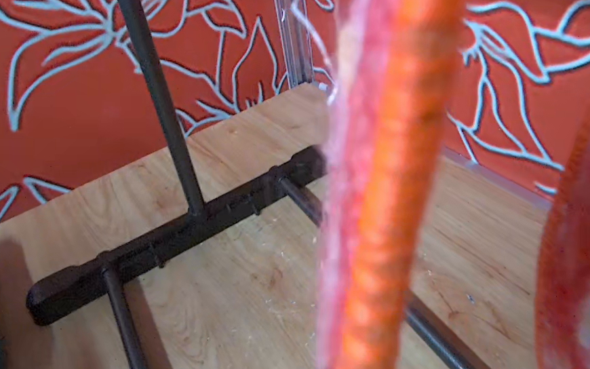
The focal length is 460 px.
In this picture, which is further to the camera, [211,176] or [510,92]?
[211,176]

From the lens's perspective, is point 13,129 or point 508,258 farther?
point 13,129

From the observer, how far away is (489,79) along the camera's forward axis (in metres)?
0.468

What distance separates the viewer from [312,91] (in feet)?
2.315

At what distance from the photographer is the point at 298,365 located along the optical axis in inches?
14.17

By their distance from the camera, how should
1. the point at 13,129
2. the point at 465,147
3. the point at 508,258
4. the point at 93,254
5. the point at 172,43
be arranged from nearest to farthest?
the point at 508,258
the point at 93,254
the point at 465,147
the point at 13,129
the point at 172,43

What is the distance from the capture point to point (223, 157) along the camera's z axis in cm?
60.1

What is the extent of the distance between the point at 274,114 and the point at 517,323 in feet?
1.390

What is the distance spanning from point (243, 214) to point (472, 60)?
0.968 ft

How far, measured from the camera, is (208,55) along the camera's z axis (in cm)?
68.4

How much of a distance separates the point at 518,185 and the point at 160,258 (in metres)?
0.373

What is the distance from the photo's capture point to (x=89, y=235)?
0.522 m

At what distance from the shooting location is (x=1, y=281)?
0.490m

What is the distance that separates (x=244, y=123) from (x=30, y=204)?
290mm

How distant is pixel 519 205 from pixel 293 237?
0.232m

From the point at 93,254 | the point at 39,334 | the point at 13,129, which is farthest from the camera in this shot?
the point at 13,129

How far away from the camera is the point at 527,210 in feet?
1.428

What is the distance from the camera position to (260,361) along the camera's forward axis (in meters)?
0.370

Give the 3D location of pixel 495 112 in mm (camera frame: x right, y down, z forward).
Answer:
(224, -76, 480)

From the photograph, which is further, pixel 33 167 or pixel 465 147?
pixel 33 167

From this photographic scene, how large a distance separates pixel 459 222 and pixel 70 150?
1.646 feet

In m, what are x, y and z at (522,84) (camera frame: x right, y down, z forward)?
(0.233, -0.096, 0.436)

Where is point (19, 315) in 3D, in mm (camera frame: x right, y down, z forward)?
(-244, 107, 452)
